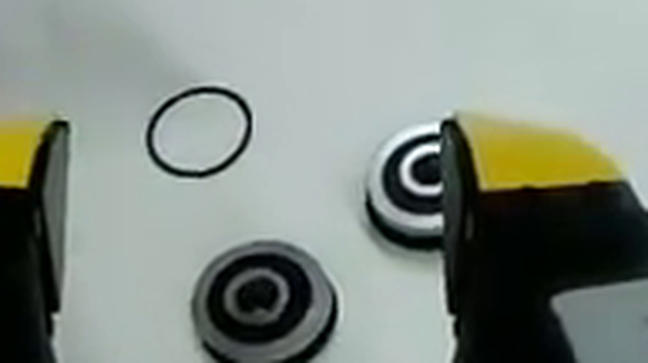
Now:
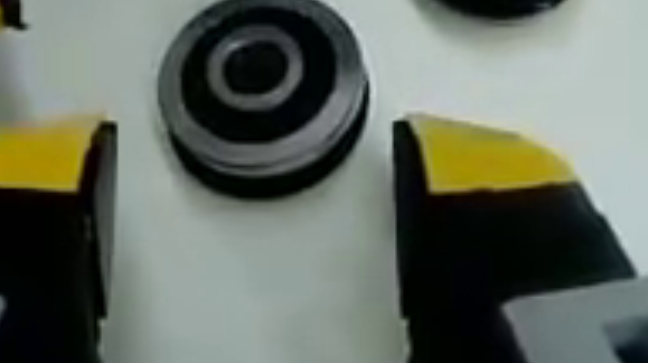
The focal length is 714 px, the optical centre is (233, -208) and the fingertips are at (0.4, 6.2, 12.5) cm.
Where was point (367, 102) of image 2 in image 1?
[336, 312]
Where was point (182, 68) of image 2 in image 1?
[207, 298]
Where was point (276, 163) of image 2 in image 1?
[276, 352]
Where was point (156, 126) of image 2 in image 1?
[190, 330]
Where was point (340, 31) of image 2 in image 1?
[315, 272]
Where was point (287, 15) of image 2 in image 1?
[278, 259]
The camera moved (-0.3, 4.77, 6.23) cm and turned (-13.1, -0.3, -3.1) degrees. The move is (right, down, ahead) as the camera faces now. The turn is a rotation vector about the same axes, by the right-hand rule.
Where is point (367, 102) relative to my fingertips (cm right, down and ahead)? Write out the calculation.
Match in image 1: (336, 312)
Lens distortion: too large to triangulate
Depth by eye ≈ 13.2 cm
Right of the camera ≈ 2.7 cm
Down from the camera ≈ 6.2 cm
From the fingertips = (right, down, depth) − fingertips = (2.7, 6.2, 13.2) − (0.4, 6.2, 12.5) = (2.3, 0.0, 0.7) cm
Between the fingers? maybe
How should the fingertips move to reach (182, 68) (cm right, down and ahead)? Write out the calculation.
Match in image 1: (207, 298)
Lens distortion: too large to triangulate
Depth by eye ≈ 13.6 cm
Right of the camera ≈ -1.0 cm
Down from the camera ≈ 5.6 cm
From the fingertips = (right, down, depth) − fingertips = (-1.0, 5.6, 13.6) − (0.4, 6.2, 12.5) = (-1.4, -0.6, 1.1) cm
Between the fingers? maybe
